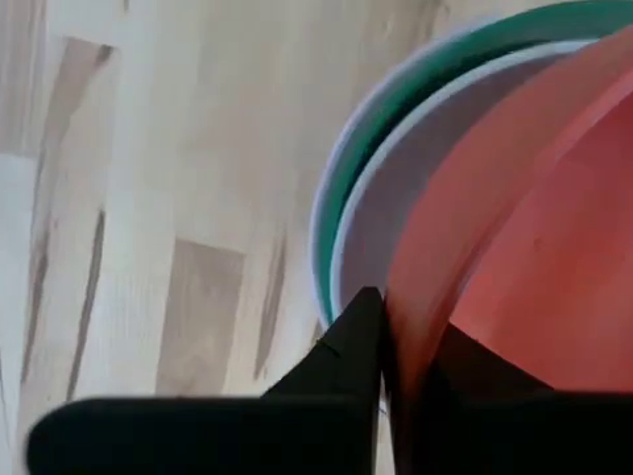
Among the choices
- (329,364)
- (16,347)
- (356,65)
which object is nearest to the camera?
(329,364)

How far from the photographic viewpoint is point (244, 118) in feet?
0.83

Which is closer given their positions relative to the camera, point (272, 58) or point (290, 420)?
point (290, 420)

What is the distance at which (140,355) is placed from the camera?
0.930 ft

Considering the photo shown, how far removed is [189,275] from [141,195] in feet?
0.18

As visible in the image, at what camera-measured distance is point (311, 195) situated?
258 millimetres

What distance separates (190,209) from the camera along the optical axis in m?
0.26

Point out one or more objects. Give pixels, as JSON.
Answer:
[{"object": "pale grey-white bowl", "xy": [387, 213]}, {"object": "green bowl", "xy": [450, 71]}]

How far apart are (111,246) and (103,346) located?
67 mm

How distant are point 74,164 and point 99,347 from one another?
0.12 m

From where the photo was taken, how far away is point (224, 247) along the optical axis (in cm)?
26.7

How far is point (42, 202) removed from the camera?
0.27m

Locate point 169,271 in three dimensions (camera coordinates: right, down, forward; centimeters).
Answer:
(-9.1, 2.1, 27.2)

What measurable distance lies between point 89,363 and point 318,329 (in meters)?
0.15

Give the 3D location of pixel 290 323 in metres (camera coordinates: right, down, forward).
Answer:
(-0.016, 0.055, 0.274)

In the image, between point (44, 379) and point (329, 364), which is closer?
point (329, 364)

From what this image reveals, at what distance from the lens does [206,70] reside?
0.817ft

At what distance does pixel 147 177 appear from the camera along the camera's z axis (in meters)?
0.26
